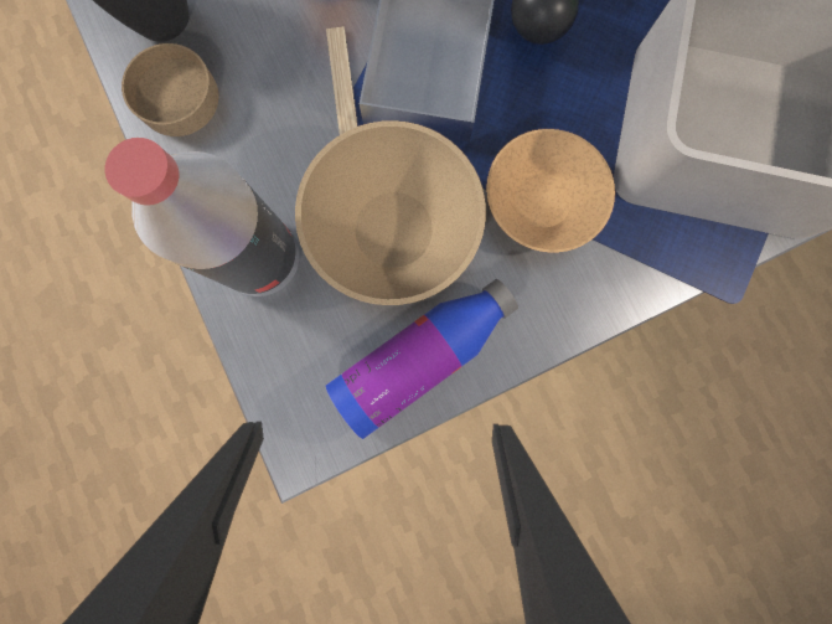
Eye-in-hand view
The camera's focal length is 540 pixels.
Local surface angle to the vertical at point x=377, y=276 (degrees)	41
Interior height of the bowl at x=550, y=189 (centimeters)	2.7
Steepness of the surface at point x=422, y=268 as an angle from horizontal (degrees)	48
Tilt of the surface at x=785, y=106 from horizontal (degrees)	0
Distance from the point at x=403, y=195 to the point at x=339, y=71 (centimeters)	12.8
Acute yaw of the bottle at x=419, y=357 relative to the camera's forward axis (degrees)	56
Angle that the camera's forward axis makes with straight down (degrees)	6
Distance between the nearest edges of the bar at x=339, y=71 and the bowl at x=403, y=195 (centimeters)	2.8
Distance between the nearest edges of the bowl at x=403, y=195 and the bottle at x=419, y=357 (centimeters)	1.3
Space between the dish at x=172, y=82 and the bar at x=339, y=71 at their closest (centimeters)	10.2
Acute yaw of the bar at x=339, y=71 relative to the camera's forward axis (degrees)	6
